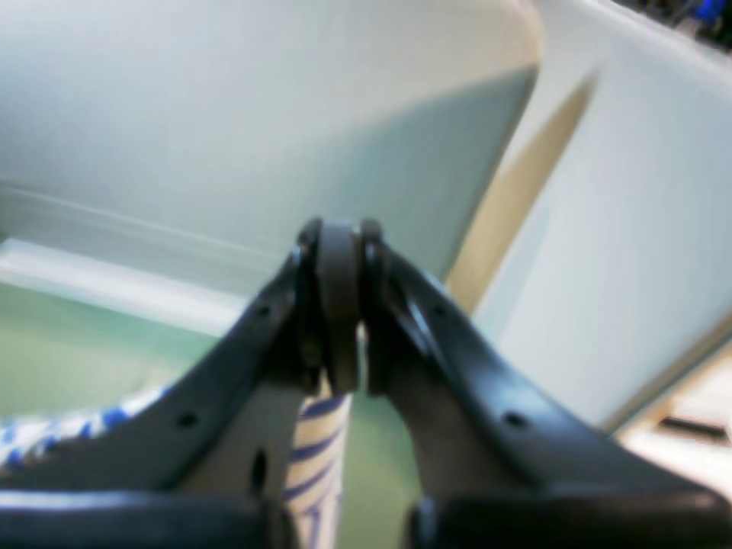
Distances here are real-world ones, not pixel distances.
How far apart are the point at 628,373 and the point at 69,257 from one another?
66.4cm

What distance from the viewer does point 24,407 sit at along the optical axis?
1.526 ft

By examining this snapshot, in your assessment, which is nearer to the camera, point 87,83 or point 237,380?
point 237,380

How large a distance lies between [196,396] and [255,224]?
464mm

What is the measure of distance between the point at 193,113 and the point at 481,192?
0.312m

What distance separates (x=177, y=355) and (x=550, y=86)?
0.558 meters

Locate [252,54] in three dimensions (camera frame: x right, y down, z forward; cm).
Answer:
(-10.4, -20.0, 37.6)

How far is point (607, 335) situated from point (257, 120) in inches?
14.25

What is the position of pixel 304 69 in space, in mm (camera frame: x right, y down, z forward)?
(-57, -188, 382)

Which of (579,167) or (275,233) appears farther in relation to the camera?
(275,233)

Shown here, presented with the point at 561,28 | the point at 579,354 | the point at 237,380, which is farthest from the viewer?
the point at 561,28

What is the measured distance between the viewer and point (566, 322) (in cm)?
35.3

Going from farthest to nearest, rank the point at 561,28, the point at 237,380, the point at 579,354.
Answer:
the point at 561,28, the point at 579,354, the point at 237,380

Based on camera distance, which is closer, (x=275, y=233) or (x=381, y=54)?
(x=381, y=54)

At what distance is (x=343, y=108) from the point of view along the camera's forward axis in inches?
15.90

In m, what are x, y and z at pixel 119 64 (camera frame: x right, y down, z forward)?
(-0.235, -0.200, 0.390)

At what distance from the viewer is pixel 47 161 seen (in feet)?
1.540

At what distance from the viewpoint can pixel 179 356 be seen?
1.852ft

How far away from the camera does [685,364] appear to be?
22.8 cm

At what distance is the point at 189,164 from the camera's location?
0.458 m

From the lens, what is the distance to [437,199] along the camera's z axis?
468 mm

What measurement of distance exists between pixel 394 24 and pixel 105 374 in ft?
1.697

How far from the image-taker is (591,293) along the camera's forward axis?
0.326 metres
